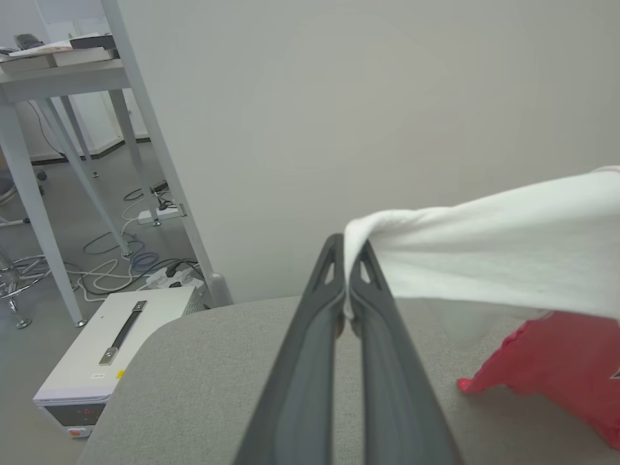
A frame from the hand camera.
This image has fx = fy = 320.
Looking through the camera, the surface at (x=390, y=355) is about 62 millimetres away.
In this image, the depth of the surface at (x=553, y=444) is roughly 314 millimetres.
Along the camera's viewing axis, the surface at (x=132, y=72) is 574 millimetres out.
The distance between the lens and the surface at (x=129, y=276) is 1309 millimetres.
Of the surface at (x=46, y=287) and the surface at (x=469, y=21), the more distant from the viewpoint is the surface at (x=46, y=287).
